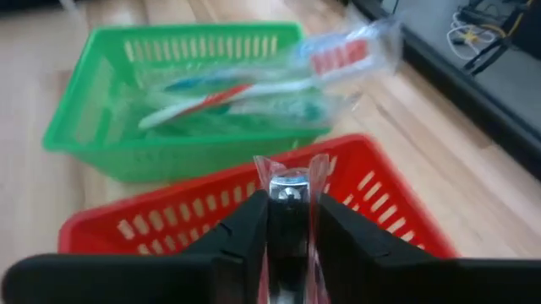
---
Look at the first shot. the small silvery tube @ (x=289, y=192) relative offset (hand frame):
3 mm to the left, 9 mm up, 10 mm back
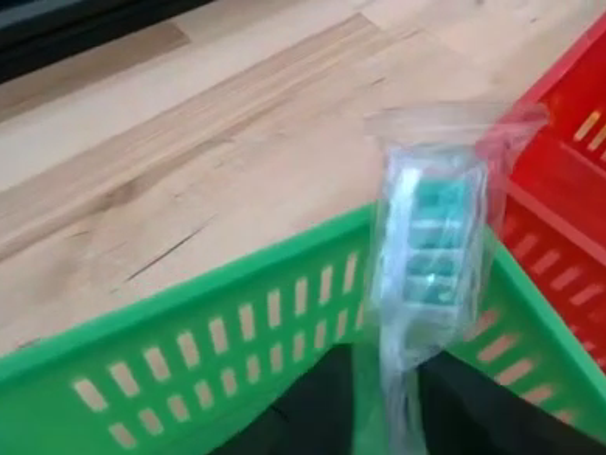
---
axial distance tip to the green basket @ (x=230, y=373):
16 mm
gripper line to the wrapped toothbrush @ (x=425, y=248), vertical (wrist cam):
28 mm up
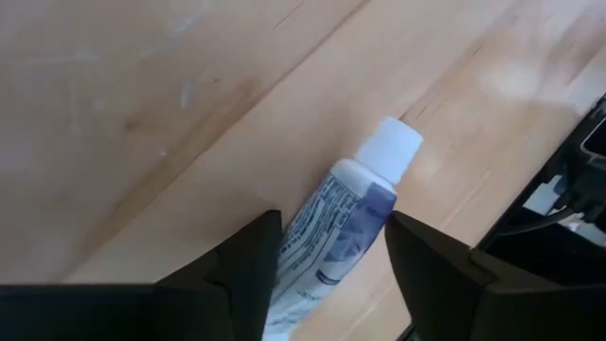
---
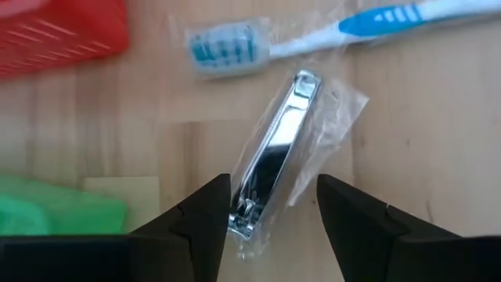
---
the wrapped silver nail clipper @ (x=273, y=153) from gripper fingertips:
15 mm
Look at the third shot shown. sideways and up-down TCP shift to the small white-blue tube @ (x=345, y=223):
1 mm to the right, 12 mm up
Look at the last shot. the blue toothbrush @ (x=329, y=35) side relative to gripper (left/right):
right
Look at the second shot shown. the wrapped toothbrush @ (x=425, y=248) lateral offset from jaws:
6 mm to the right
